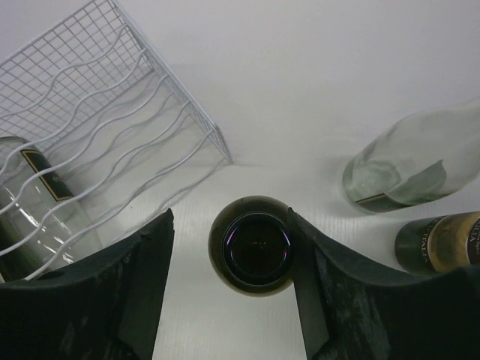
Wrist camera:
Input: Relative to the camera, where is the label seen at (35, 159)? Axes are x right, y down, z forward; units are inches.
Output: [-10.1, -1.1, 14.3]
Input: Output the position of the bottle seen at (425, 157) minus the position of the fingertips, along camera axes x right, y down, z forward, in inches.
Output: [5.9, -1.5, 3.1]
